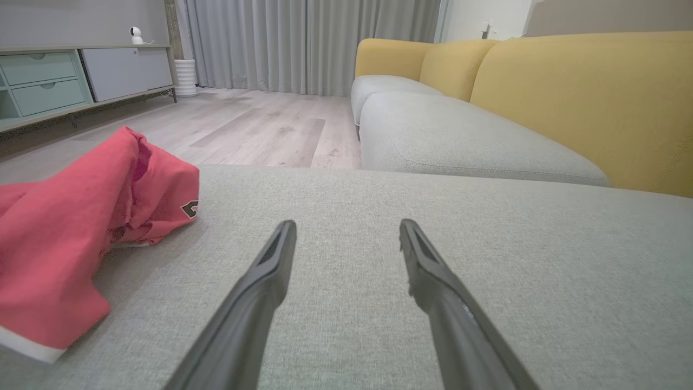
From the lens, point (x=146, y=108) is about 2.20 m away.
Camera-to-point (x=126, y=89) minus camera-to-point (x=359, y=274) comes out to 1.63 m.
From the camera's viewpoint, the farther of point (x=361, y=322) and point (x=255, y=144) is point (x=255, y=144).
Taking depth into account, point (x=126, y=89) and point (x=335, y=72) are 2.24 m apart.
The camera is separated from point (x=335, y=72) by 3.32 m.
